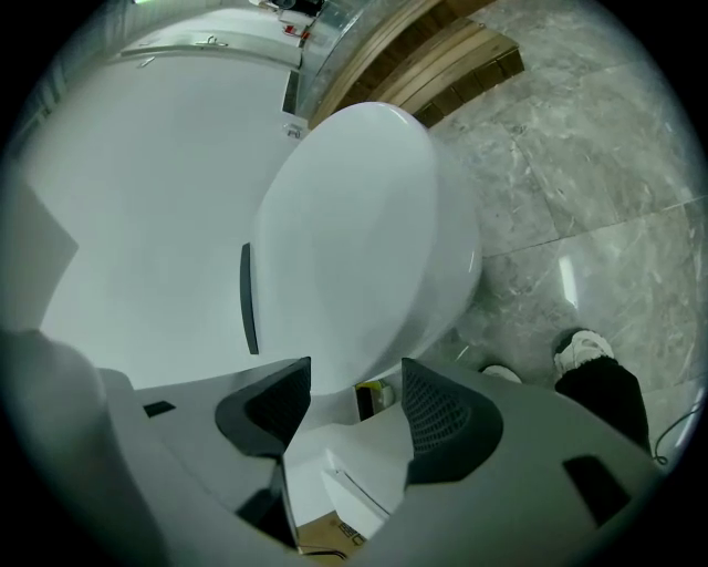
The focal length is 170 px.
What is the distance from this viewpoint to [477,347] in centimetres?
40.3

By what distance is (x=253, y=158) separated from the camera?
0.650 meters

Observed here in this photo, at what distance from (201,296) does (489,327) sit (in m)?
0.928

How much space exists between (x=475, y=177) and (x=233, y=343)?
3.126ft

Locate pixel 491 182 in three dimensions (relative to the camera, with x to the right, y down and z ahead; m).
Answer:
(0.376, -0.269, 0.346)

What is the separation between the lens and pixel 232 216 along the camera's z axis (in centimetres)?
57.5

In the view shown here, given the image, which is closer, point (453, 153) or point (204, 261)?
point (453, 153)

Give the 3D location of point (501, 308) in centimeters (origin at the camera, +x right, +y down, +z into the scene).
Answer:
(39.2, 7.7, 36.1)

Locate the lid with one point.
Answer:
[355, 233]

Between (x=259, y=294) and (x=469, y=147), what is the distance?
2.314 ft

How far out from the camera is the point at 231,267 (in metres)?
0.549

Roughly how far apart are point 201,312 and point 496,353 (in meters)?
0.944

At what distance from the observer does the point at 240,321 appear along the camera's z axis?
53.2 cm

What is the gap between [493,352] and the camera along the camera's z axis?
36.9cm

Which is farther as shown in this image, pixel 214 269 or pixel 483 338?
pixel 214 269

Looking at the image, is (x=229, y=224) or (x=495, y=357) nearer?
(x=495, y=357)

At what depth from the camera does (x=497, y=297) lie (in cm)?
37.1

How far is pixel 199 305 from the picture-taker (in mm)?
461

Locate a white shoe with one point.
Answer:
(581, 348)
